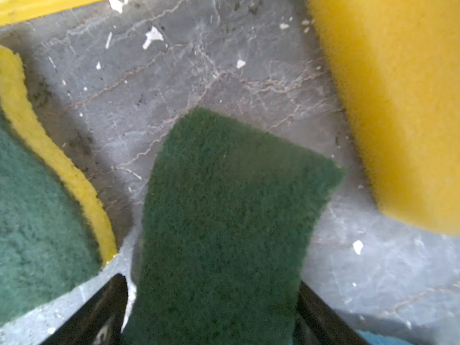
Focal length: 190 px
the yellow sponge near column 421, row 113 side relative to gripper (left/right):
right
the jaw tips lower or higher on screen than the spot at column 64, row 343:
higher
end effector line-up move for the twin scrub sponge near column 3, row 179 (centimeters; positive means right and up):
(-8.4, 5.1)
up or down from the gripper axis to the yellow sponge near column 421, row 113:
up
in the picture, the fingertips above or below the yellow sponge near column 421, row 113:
below
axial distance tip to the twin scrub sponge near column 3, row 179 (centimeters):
0.5
